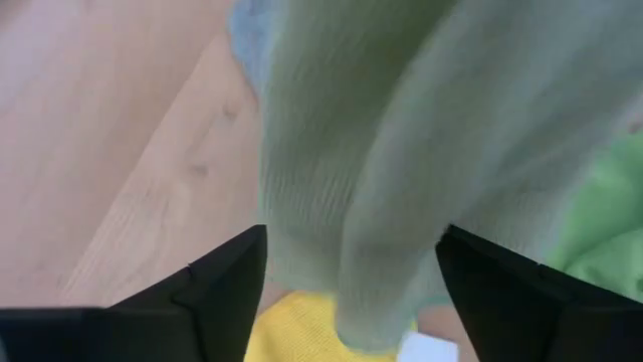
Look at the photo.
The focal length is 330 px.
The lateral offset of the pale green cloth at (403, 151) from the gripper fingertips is 1.1 centimetres right.
